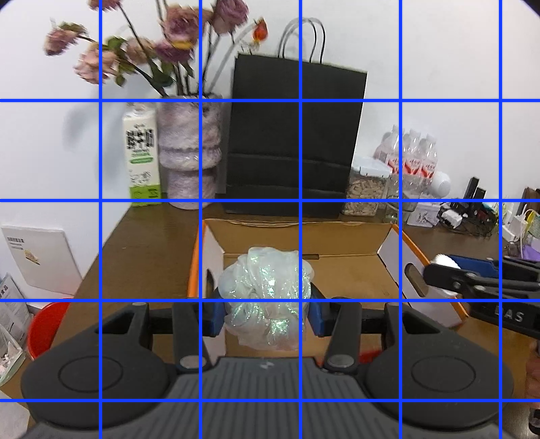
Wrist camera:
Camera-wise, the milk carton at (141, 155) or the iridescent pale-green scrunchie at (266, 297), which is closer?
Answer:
It looks like the iridescent pale-green scrunchie is nearer.
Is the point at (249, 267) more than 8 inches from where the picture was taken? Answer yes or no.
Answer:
no
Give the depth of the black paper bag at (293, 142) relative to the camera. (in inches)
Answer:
18.6 inches, roughly.
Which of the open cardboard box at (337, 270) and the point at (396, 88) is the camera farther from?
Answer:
The more distant is the point at (396, 88).
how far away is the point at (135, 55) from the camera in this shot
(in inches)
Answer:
Approximately 13.8 inches.
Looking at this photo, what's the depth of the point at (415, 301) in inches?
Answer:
13.0 inches.
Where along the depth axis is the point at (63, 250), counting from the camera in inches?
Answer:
The depth is 26.7 inches.
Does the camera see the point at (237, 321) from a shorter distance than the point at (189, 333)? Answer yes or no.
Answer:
no
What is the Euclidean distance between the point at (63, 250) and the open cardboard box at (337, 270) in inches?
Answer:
35.0 inches
